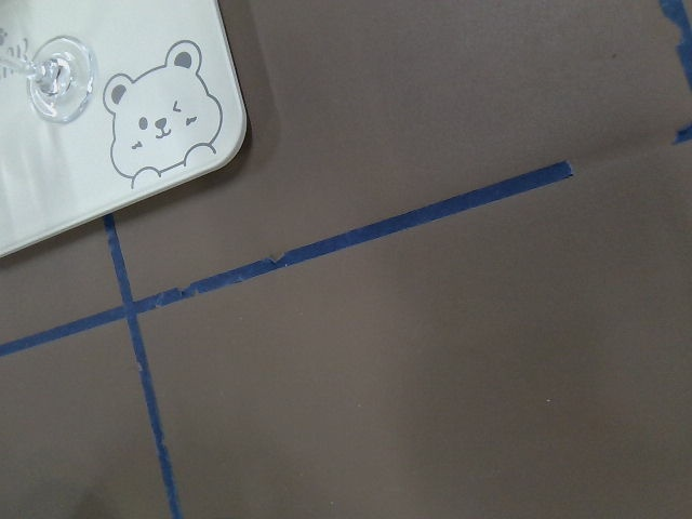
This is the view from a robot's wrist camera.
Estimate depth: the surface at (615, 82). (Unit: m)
0.276m.
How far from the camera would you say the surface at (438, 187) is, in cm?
30.9cm.
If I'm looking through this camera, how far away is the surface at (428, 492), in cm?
31.1cm.
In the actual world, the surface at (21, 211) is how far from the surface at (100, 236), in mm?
86mm.
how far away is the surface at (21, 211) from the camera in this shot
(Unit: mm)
422mm.
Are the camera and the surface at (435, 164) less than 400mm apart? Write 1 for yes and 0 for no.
1
